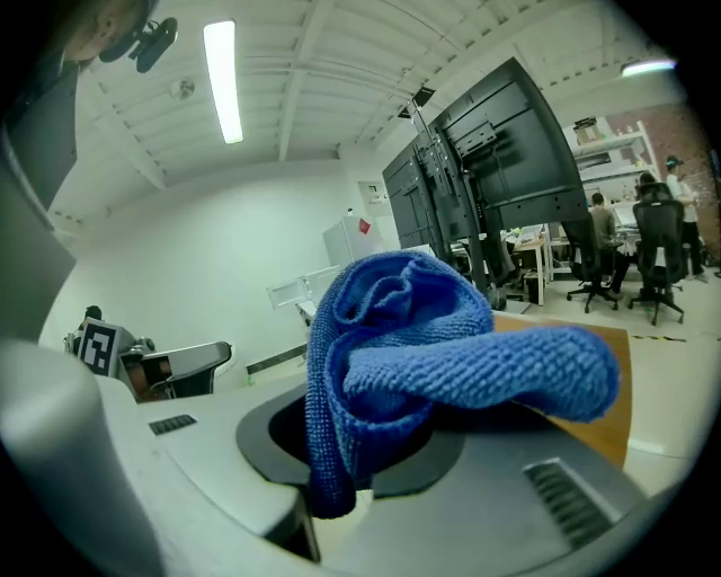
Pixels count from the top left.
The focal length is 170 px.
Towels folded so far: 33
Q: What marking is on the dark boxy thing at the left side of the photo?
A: It has a black and white square-patterned marker on it.
Q: Camera-wise, the point at (321, 295) or the point at (281, 220), which is closer?
A: The point at (321, 295)
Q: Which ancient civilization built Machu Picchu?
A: Machu Picchu was built by the Inca.
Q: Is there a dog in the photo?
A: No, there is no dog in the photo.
Q: Work out which of the point at (292, 178) and the cloth at (428, 339) is closer to the camera.
A: The cloth at (428, 339)
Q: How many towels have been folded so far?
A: So far, 33 towels have been folded.
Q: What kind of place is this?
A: An office or lab workspace
